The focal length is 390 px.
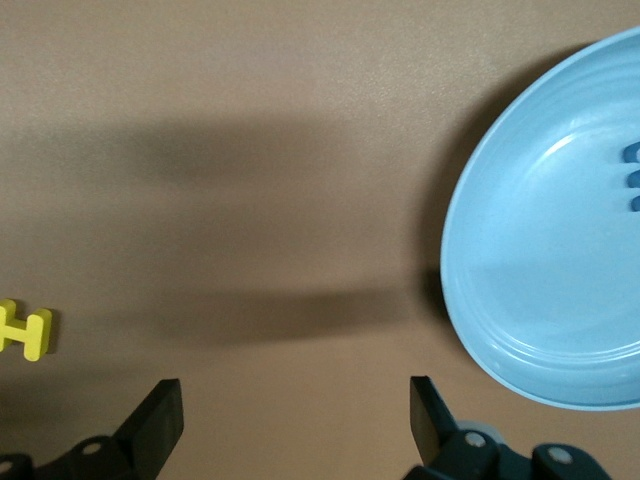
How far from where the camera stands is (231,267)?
0.217 m

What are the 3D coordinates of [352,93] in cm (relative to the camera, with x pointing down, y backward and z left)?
(-7.3, -19.0, -1.5)

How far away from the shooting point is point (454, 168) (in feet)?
0.658

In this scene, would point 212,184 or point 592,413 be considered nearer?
point 212,184

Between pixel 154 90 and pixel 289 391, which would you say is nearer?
pixel 154 90

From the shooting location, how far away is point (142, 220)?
0.682ft

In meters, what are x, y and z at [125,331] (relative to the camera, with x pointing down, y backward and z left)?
(0.053, -0.228, 0.117)

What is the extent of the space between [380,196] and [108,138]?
143mm

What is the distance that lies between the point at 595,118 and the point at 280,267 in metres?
0.178

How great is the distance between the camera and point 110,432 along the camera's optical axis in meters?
0.251

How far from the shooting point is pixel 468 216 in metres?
0.198

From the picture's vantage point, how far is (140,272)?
217 millimetres

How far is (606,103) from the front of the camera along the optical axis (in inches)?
7.37

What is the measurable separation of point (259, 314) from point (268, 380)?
4.6 cm

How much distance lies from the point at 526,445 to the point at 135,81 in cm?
32.1

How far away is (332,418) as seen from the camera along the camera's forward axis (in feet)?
0.819
